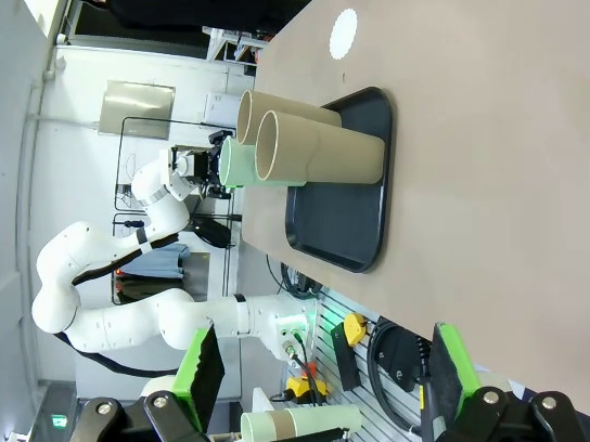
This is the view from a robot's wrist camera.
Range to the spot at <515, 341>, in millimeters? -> It's 301 mm away.
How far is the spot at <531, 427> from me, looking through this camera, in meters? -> The depth is 0.081 m.
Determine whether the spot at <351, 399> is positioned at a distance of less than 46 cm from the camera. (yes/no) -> no
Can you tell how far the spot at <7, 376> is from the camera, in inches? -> It's 114.7 in away.
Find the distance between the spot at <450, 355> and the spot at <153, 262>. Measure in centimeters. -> Best guess: 425.1 cm.
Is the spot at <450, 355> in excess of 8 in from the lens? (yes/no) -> no
